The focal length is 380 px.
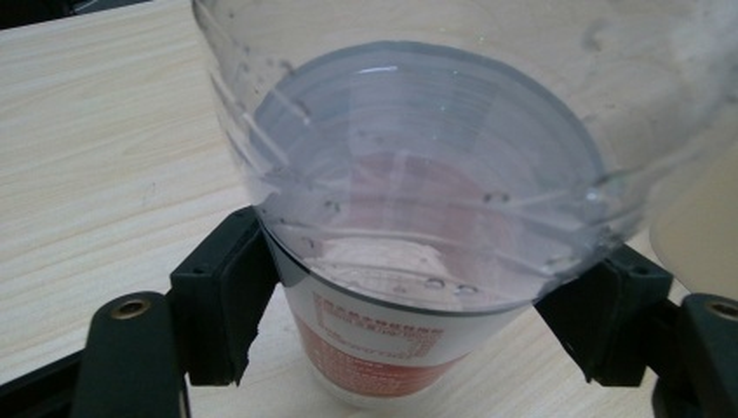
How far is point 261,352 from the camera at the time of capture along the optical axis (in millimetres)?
168

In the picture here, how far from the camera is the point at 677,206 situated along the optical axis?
0.618 ft

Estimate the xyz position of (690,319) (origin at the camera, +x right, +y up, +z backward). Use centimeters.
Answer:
(5.4, -1.8, -6.3)

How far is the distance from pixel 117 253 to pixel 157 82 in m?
0.14

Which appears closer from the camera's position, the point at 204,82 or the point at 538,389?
the point at 538,389

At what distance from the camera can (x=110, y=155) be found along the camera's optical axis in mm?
230

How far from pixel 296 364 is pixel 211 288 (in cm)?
11.2

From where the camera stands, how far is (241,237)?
0.08 meters

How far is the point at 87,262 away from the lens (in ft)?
0.62

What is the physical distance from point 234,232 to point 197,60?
0.26m

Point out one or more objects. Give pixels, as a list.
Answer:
- clear bottle [418, 209]

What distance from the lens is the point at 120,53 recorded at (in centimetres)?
29.0

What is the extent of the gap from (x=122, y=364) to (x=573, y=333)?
86 mm

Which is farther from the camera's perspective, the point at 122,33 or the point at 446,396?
the point at 122,33

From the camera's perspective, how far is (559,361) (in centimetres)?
16.9

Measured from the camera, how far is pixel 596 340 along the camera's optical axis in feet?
0.25

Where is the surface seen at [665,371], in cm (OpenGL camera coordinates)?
(5.4, -2.9, -6.8)

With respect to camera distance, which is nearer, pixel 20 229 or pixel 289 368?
pixel 289 368
